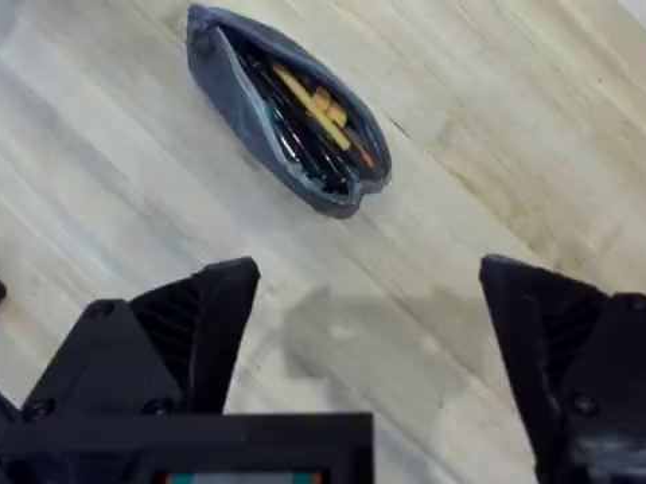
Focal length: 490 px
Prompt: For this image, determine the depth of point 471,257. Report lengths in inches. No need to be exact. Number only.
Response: 19

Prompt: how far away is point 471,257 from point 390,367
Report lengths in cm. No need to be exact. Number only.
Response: 14

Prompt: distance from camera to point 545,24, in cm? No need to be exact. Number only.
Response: 51

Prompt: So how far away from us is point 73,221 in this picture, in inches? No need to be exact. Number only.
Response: 20

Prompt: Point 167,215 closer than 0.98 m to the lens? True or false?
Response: true

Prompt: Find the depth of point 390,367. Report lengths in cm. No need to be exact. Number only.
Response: 49

